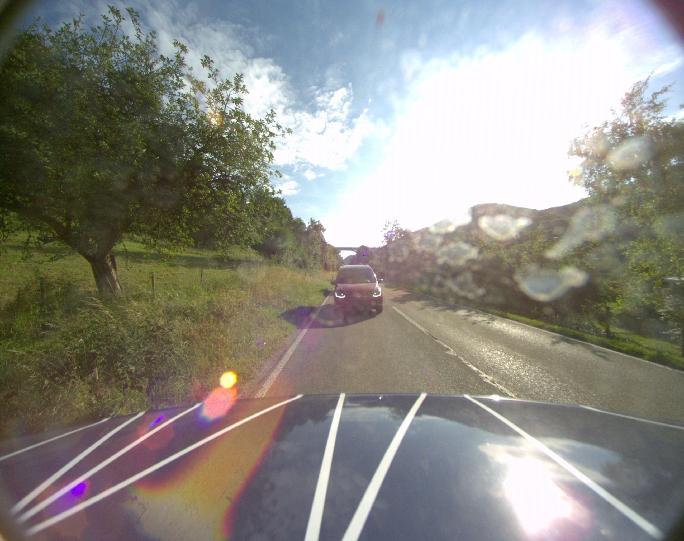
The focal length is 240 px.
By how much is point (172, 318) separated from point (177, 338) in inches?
75.7

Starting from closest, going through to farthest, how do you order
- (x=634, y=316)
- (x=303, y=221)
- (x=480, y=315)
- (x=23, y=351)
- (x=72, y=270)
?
(x=23, y=351), (x=480, y=315), (x=634, y=316), (x=72, y=270), (x=303, y=221)

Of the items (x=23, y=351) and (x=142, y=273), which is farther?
(x=142, y=273)

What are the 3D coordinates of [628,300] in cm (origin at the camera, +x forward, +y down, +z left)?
(1223, 140, -1452)

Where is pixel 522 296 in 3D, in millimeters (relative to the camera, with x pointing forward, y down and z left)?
(12895, 1265, -9618)

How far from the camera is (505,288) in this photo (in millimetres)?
12171

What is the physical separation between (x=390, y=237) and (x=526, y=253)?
3884 cm

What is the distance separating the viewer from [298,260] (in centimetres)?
2884

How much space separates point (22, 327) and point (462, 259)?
1681cm

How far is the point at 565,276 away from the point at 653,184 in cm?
485

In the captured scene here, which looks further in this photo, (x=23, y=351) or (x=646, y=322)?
(x=646, y=322)

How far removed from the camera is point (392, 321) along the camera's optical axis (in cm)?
768

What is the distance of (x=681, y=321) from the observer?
263 inches

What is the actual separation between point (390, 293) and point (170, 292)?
12.2 m

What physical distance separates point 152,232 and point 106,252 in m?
2.44

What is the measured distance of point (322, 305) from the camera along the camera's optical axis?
1187 centimetres

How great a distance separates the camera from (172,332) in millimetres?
4537

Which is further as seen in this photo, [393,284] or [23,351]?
[393,284]

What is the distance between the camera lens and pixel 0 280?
8.62 metres

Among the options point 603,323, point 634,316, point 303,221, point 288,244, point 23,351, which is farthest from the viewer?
point 303,221

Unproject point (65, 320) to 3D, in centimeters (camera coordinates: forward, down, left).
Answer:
(459, 91, 531)

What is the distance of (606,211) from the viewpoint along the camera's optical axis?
10.1m

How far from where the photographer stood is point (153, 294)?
710cm
